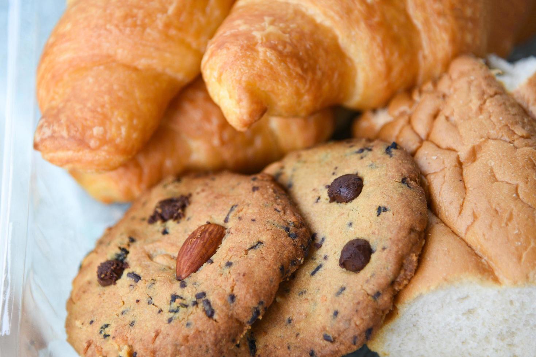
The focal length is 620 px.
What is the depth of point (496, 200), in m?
0.185
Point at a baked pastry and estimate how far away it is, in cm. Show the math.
Pixel: (203, 145)
Opposite edges: (73, 175), (332, 115)
Size in the image = sqrt((332 - 73)^2 + (175 - 115)^2) = 266 px
Physical size: about 10.4 cm
Depth = focal length * physical size / size in the image = 620 * 10.4 / 266 = 24.2 cm
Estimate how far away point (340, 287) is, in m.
0.186
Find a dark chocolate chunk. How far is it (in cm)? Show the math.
Pixel: (170, 209)
Opposite edges: (147, 221), (189, 199)
Size in the image = sqrt((189 - 147)^2 + (221 - 199)^2) = 47 px
Physical size: about 1.7 cm
Depth = focal length * physical size / size in the image = 620 * 1.7 / 47 = 22.4 cm
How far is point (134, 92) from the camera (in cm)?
22.4
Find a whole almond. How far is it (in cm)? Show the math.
Pixel: (198, 248)
Opposite edges: (177, 278), (219, 224)
Size in the image = sqrt((219 - 177)^2 + (278 - 224)^2) = 68 px
Physical size: about 2.2 cm
Depth = focal length * physical size / size in the image = 620 * 2.2 / 68 = 20.1 cm
